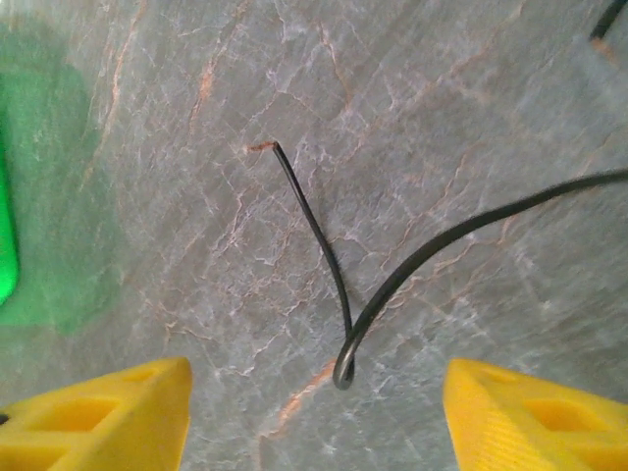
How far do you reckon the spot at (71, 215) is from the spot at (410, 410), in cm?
33.3cm

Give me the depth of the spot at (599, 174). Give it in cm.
10.8cm

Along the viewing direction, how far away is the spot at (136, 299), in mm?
269mm

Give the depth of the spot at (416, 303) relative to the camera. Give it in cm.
14.2cm

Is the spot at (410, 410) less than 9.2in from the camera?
yep

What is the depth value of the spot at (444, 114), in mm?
135mm

